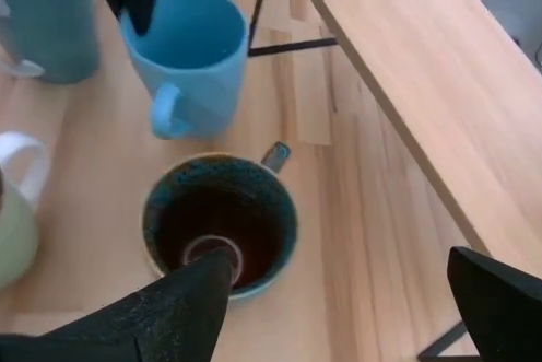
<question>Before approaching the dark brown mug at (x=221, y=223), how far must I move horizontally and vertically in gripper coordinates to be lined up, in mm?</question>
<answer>87 to the left, 71 down</answer>
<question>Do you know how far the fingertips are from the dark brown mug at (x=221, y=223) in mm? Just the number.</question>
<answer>213</answer>
